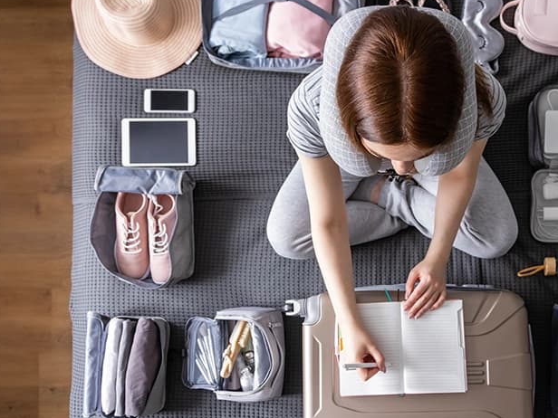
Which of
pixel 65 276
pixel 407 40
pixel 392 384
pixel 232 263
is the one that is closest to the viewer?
pixel 407 40

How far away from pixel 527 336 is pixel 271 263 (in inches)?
22.3

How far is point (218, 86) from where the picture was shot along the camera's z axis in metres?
1.54

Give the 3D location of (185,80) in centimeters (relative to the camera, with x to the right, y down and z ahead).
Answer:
(-20, -29, 155)

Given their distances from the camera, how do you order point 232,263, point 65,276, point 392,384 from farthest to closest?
point 65,276 → point 232,263 → point 392,384

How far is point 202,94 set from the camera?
1.55 meters

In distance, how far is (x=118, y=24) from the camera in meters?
1.53

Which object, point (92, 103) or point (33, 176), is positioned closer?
point (92, 103)

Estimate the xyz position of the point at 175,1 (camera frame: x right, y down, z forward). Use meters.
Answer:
(-0.23, -0.47, 1.59)

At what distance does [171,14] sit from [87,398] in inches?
33.7

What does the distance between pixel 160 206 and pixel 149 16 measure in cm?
41

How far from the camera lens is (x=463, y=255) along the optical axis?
4.70ft

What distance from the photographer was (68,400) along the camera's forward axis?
6.23 feet

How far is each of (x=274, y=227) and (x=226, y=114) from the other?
29 cm

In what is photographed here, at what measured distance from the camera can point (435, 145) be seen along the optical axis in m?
0.83

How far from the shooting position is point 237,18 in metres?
1.51

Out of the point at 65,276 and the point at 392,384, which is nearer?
the point at 392,384

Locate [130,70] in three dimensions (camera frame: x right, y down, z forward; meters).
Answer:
(-0.32, -0.31, 1.56)

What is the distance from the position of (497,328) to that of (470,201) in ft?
0.86

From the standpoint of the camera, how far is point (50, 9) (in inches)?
76.5

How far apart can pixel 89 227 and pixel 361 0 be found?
2.57 ft

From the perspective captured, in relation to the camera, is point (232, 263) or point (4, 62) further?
point (4, 62)

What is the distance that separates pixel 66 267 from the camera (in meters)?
1.91
